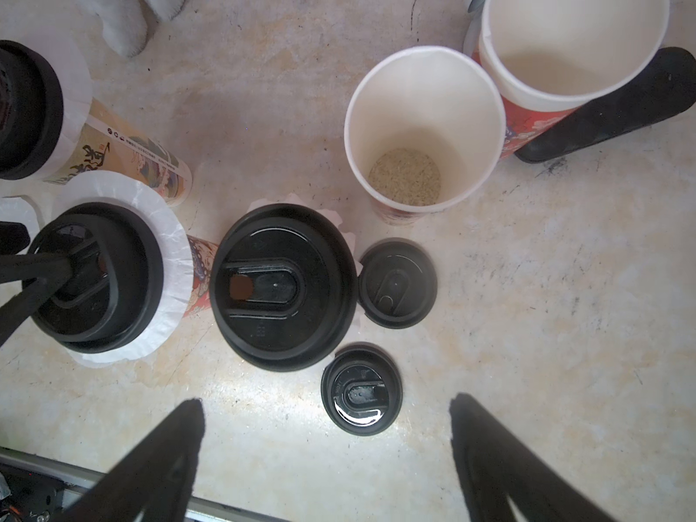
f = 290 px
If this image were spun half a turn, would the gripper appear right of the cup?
Yes.

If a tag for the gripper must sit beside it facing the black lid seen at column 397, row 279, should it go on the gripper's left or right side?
Right.

